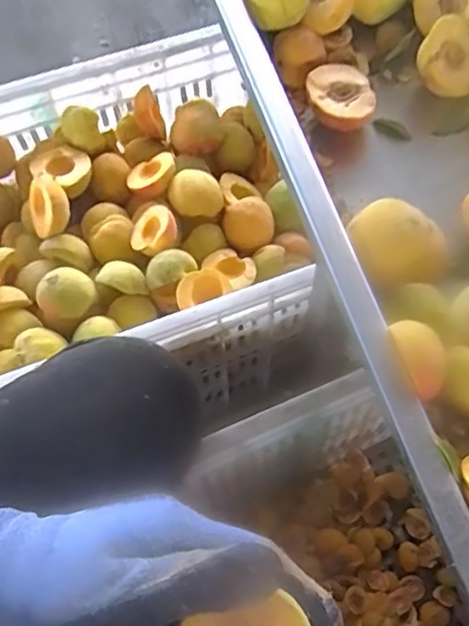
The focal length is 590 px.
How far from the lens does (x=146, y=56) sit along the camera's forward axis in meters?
0.804

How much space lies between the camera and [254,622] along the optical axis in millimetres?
211

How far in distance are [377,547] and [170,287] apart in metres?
0.428

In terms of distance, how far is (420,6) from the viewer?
0.582 meters

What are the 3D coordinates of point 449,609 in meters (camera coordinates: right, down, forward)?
(0.284, 0.388, 0.687)

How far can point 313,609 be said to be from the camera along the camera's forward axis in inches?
8.97

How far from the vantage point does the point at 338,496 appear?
0.759 m

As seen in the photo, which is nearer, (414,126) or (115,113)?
(414,126)

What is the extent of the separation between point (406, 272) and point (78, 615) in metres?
0.325

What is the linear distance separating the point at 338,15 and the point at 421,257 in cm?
24.4

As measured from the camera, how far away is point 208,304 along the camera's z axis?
622mm

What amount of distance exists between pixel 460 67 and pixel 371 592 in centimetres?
57.2

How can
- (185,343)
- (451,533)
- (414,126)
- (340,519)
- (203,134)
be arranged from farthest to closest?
(203,134)
(340,519)
(185,343)
(414,126)
(451,533)

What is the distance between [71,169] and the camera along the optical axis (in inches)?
29.84

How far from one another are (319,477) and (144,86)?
540 millimetres

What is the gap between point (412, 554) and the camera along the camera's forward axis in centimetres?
72.7

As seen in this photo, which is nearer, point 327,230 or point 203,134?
point 327,230

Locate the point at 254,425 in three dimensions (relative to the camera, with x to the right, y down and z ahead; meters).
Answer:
(0.020, 0.111, 0.554)

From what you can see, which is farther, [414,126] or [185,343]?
[185,343]

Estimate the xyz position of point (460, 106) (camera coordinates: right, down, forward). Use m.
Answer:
(0.199, -0.171, 0.558)

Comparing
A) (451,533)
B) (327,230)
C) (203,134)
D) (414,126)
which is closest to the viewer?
(451,533)

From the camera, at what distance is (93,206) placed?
75.8 cm

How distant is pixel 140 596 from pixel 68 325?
48.5cm
